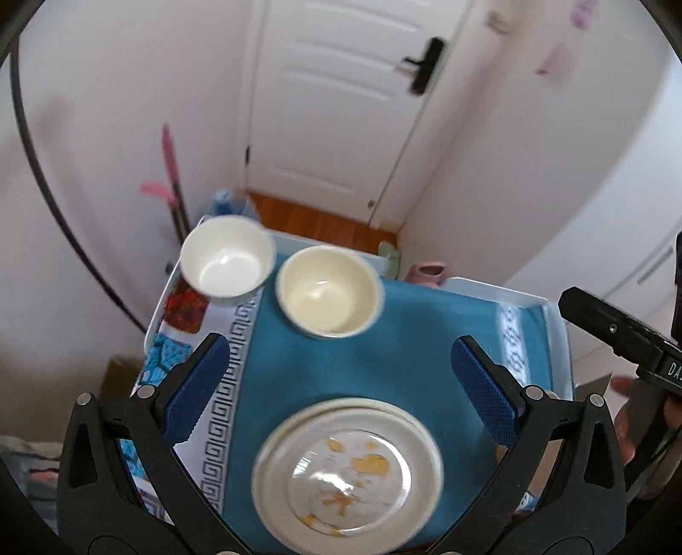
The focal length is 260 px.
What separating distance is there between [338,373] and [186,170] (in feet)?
2.841

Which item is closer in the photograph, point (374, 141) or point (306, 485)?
point (306, 485)

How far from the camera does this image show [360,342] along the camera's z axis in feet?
1.039

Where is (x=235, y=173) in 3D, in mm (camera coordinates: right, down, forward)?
(-533, -531, 1188)

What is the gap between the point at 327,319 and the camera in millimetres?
310

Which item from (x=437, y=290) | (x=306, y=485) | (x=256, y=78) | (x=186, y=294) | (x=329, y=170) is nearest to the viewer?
(x=306, y=485)

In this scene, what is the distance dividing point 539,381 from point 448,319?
23.7 cm

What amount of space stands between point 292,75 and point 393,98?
1.392 feet

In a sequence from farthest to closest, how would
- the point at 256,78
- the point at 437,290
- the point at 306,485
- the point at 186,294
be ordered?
the point at 256,78 → the point at 437,290 → the point at 186,294 → the point at 306,485

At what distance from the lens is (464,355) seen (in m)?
0.095

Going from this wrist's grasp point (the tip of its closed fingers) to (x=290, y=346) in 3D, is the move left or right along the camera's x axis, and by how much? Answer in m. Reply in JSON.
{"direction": "left", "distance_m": 0.057}

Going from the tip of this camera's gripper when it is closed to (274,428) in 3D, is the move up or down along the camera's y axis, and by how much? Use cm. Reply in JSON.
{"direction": "down", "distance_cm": 11.9}

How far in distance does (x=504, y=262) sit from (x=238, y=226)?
0.641m

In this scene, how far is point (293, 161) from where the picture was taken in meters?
1.164

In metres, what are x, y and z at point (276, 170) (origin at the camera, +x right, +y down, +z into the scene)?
(-0.323, -0.534, 1.217)

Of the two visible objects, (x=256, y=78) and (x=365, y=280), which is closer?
(x=365, y=280)

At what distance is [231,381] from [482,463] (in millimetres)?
337

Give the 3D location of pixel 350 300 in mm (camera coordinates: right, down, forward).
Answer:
(12, 30, 330)

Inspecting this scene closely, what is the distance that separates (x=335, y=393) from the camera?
0.270 m

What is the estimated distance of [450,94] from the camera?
30.94 inches

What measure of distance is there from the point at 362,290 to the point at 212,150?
3.062ft

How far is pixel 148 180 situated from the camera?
57.1 centimetres

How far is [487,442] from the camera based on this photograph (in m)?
0.267

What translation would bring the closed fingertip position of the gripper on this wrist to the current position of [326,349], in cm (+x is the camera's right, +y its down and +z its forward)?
(-1.6, 5.0, 16.9)

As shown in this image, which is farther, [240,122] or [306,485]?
[240,122]

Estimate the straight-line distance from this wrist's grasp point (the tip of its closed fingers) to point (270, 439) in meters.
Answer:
0.163

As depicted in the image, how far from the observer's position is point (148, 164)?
1.777ft
